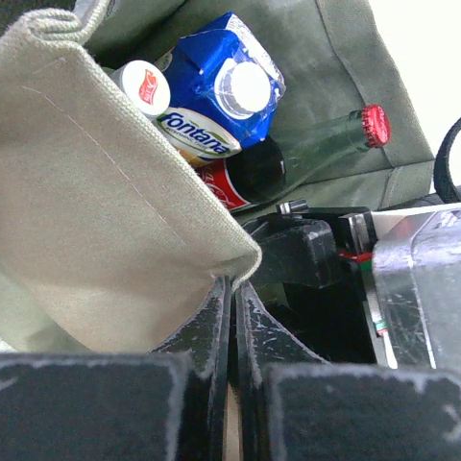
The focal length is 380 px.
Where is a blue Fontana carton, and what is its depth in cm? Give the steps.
Location: (226, 84)
Endpoints: (180, 40), (249, 145)
Apparent size = √((249 − 180)² + (145 − 40)²) = 126 px
True size ≈ 7.8 cm
Distance from the camera = focal length × true size / apparent size = 380 × 7.8 / 126 = 23.5 cm
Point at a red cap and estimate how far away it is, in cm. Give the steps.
Location: (376, 122)
Endpoints: (369, 106), (382, 145)
Apparent size = √((382 − 369)² + (145 − 106)²) = 41 px
True size ≈ 2.6 cm
Distance from the camera = focal length × true size / apparent size = 380 × 2.6 / 41 = 24.1 cm
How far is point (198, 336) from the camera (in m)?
0.09
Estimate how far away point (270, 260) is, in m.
0.15
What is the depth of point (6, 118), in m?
0.12
